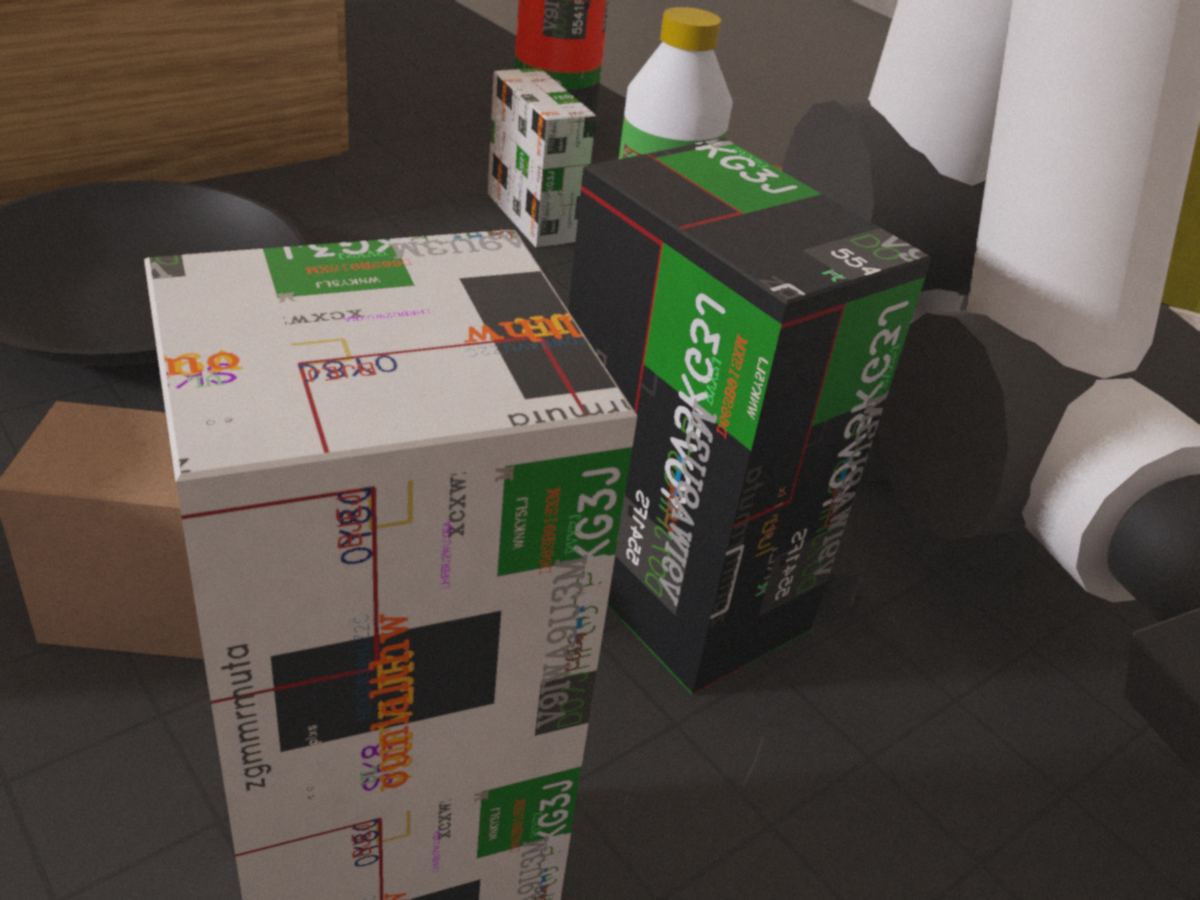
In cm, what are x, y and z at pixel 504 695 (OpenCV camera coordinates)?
(-1.9, 4.9, 22.2)

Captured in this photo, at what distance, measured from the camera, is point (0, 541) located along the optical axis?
0.425 meters

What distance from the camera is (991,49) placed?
1.336 feet

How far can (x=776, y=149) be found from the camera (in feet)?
10.170

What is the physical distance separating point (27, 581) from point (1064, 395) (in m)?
0.351

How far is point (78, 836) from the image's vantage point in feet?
1.095

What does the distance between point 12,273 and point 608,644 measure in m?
0.361

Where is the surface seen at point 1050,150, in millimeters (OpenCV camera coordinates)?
(146, -97, 363)

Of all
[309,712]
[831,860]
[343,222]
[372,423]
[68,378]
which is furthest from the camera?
[343,222]

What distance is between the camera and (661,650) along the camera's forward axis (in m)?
0.409

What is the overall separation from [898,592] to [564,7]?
1.499ft

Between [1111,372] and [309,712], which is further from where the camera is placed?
[1111,372]

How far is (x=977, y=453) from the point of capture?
38.8 cm

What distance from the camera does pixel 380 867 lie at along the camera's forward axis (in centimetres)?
24.3

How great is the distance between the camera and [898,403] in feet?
1.424

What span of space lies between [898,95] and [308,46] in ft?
1.285

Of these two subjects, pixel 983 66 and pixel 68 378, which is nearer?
pixel 983 66

